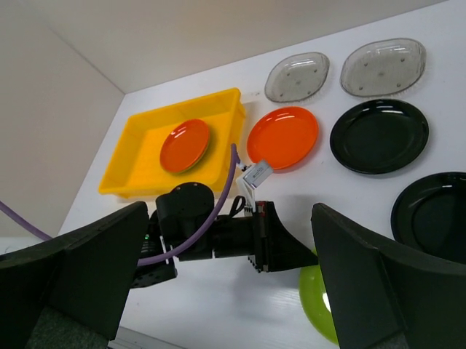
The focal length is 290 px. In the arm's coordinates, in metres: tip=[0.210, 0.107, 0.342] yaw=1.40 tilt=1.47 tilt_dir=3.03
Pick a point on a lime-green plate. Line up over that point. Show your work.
Lime-green plate: at (313, 294)
Spot straight below the gripper: (354, 301)
Error right in the image ~ -0.054 m
Error up in the image ~ 0.013 m
Image right, in the arm's axes = (cos(yaw), sin(yaw)) = (cos(1.40), sin(1.40)) = (0.170, 0.985)
Image up, in the arm's axes = (-sin(yaw), cos(yaw)) = (-0.985, 0.170)
Move = error right * image right + error up * image up = -0.054 * (0.170, 0.985) + 0.013 * (-0.985, 0.170) = (-0.022, -0.051) m
Goal = tip + move = (0.210, 0.107) + (-0.022, -0.051) = (0.188, 0.056) m
Length of the move = sqrt((-0.022)**2 + (-0.051)**2) = 0.056 m
Lined up to begin with (within 0.02 m)? 0.056 >= 0.02, so no
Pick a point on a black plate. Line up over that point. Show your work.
Black plate: at (381, 134)
Spot straight below the gripper: (354, 301)
Error right in the image ~ 0.097 m
Error up in the image ~ 0.253 m
Image right, in the arm's axes = (cos(yaw), sin(yaw)) = (cos(1.40), sin(1.40)) = (0.170, 0.985)
Image up, in the arm's axes = (-sin(yaw), cos(yaw)) = (-0.985, 0.170)
Move = error right * image right + error up * image up = 0.097 * (0.170, 0.985) + 0.253 * (-0.985, 0.170) = (-0.233, 0.139) m
Goal = tip + move = (0.210, 0.107) + (-0.233, 0.139) = (-0.023, 0.246) m
Length of the move = sqrt((-0.233)**2 + 0.139**2) = 0.271 m
Lined up to begin with (within 0.02 m)? 0.271 >= 0.02, so no
